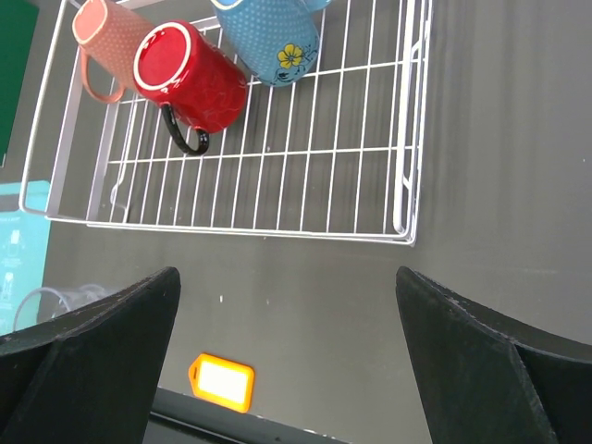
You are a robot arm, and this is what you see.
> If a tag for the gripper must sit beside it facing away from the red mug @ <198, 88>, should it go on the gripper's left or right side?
right
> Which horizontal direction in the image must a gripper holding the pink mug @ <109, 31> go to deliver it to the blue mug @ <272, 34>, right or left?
right
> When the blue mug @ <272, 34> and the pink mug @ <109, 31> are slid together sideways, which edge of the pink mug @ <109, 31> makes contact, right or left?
right
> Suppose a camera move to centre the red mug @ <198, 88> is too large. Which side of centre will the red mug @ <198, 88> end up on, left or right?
right
